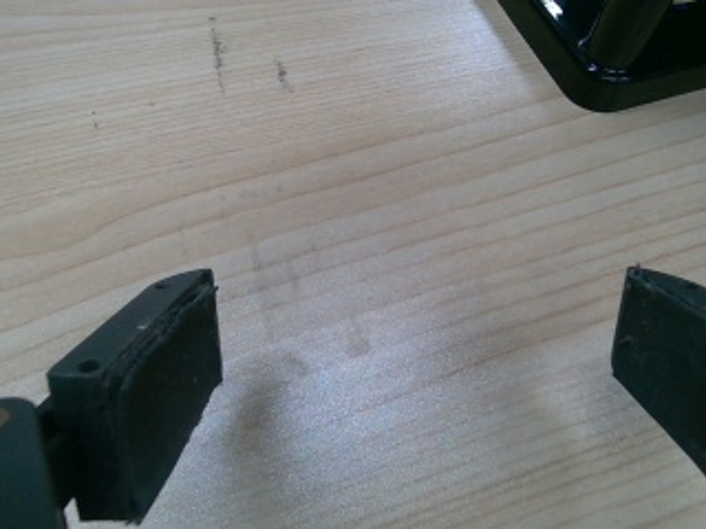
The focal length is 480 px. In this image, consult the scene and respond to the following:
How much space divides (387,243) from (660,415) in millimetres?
76

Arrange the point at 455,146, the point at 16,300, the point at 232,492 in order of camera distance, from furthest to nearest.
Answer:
1. the point at 455,146
2. the point at 16,300
3. the point at 232,492

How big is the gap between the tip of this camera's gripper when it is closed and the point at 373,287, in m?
0.017

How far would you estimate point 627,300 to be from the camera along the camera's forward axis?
0.288 feet

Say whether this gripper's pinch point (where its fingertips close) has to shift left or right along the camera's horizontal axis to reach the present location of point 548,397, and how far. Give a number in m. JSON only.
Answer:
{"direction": "right", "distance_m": 0.035}

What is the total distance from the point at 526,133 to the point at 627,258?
50 millimetres

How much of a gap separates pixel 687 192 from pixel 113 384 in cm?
15.7

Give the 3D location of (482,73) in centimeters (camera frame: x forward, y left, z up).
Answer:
(16.5, -4.5, 6.6)

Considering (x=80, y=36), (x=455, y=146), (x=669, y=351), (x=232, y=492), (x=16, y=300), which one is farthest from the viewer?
(x=80, y=36)

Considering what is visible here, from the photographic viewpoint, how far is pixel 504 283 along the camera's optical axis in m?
0.129

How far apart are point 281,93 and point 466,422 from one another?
0.392 feet

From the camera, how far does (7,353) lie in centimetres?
12.3

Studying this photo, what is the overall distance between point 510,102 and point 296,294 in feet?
0.317

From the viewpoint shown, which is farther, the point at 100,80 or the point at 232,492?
the point at 100,80

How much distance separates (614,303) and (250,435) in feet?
0.324

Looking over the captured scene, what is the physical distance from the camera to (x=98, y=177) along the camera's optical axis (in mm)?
148

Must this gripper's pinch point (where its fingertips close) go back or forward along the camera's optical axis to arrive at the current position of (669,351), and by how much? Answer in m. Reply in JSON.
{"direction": "back", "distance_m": 0.035}

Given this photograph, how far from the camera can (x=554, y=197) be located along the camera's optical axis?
0.141 meters

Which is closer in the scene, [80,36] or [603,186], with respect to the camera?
[603,186]

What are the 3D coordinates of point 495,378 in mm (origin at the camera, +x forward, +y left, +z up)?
(117, -35, -28)

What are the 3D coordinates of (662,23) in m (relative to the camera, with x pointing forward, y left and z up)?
(0.153, -0.102, 0.079)

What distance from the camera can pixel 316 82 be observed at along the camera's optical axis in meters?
0.165

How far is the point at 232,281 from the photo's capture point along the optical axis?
0.131 m

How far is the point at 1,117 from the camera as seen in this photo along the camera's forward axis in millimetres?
161

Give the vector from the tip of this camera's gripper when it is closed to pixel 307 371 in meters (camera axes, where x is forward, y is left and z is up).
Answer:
(0.006, 0.023, -0.019)

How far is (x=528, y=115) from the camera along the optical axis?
0.511ft
